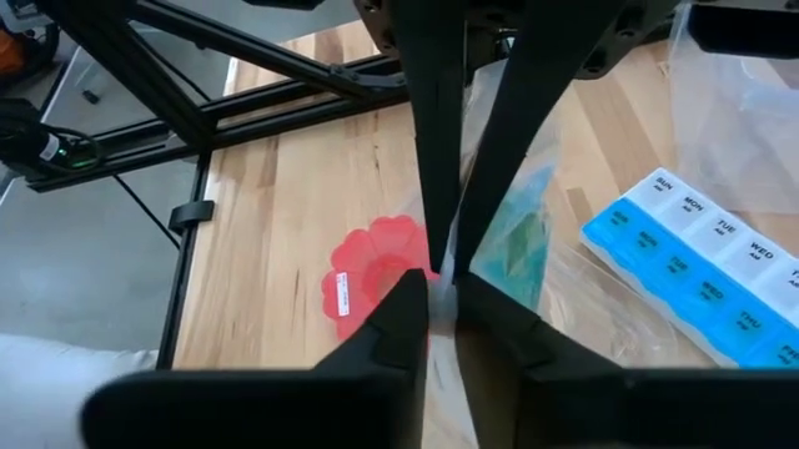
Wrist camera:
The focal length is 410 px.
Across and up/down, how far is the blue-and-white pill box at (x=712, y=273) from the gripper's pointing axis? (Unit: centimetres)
Move the gripper 21.6 centimetres right and 8.0 centimetres down.
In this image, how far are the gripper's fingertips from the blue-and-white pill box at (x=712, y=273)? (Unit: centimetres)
I'd put it at 28.1 centimetres.
